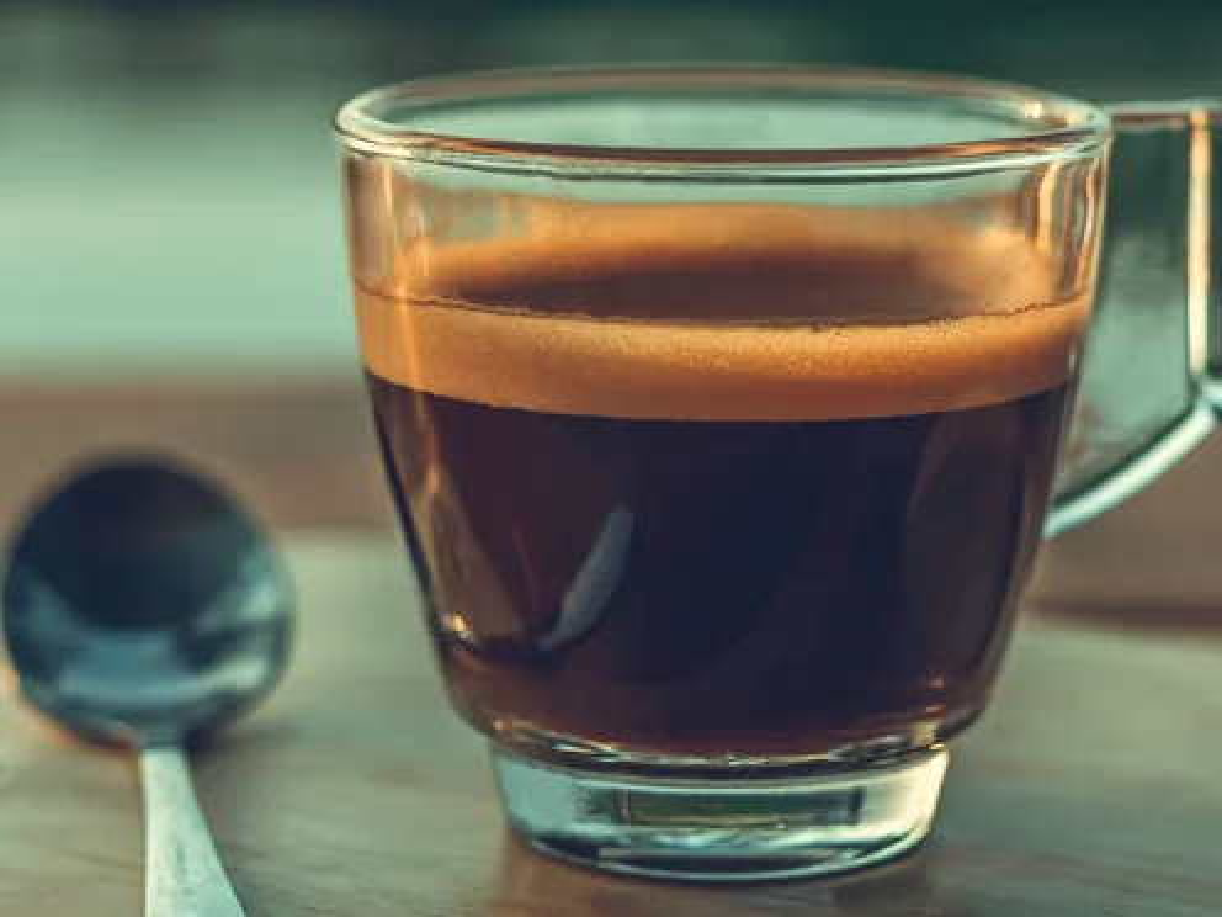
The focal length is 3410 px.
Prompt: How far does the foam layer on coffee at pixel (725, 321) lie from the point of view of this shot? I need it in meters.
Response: 0.271m

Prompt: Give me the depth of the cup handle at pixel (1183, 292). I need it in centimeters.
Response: 31.3cm

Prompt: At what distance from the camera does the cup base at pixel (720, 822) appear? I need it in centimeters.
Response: 28.3cm

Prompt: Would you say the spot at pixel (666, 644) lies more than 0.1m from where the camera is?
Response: yes

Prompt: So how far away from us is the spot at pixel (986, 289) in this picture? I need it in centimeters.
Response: 28.3cm

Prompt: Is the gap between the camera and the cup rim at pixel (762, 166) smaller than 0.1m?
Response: no

